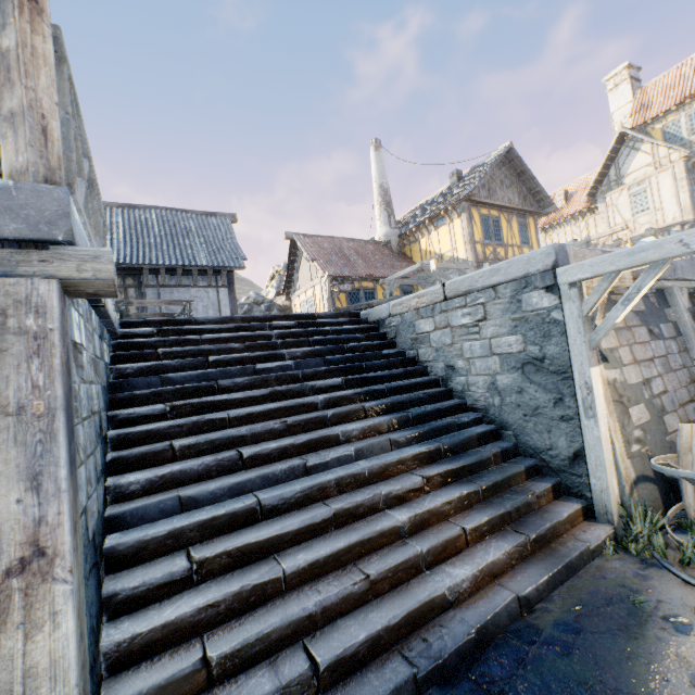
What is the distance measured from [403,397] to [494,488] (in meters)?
1.61

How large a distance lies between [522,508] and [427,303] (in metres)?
3.20

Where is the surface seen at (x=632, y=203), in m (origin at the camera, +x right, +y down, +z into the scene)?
(16.06, -8.11, 19.58)

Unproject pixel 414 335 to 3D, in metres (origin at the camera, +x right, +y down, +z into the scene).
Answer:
(1.18, -0.22, 6.13)

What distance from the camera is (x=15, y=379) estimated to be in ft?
5.19

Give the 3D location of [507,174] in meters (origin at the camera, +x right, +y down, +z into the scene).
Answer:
(8.39, -9.07, 18.20)

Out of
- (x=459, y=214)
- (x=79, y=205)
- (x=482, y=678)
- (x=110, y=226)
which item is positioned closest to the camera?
(x=79, y=205)

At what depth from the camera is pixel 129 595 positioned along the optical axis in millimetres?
2369

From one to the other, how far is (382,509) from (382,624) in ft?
3.40

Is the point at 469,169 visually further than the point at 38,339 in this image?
Yes

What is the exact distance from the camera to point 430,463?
4129 millimetres

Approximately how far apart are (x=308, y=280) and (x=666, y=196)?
19232 mm

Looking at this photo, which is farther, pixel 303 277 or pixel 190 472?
pixel 303 277

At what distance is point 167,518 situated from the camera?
294cm

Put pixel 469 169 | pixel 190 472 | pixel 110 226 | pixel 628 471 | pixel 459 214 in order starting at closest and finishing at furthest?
1. pixel 190 472
2. pixel 628 471
3. pixel 110 226
4. pixel 459 214
5. pixel 469 169

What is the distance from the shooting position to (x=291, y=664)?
222 cm

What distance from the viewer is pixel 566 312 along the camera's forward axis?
12.8 ft

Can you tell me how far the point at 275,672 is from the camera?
2174mm

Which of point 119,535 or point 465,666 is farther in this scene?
point 119,535

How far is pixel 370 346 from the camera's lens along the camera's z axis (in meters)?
6.29

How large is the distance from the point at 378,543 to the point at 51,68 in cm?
397

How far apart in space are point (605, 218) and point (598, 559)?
23.9 m

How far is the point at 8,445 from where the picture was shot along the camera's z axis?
4.96 ft
